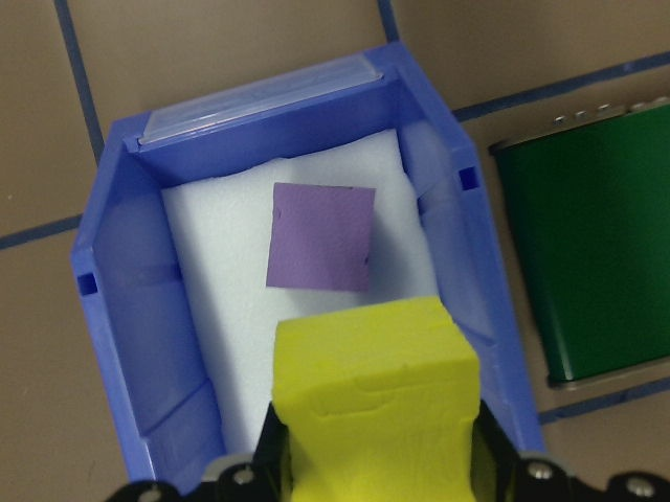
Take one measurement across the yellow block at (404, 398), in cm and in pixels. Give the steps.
Real size ≈ 5.7 cm
Edge pixels: (272, 398), (478, 398)
Apparent size = 478 − 272 = 206 px
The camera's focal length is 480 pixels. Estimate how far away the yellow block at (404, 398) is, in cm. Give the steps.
Distance = focal length × real size / apparent size = 480 × 5.7 / 206 = 13.3 cm
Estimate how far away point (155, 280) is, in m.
0.325
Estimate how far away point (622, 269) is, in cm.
32.6
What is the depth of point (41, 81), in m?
0.398
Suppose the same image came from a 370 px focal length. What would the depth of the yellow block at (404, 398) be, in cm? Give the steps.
Distance = focal length × real size / apparent size = 370 × 5.7 / 206 = 10.2 cm
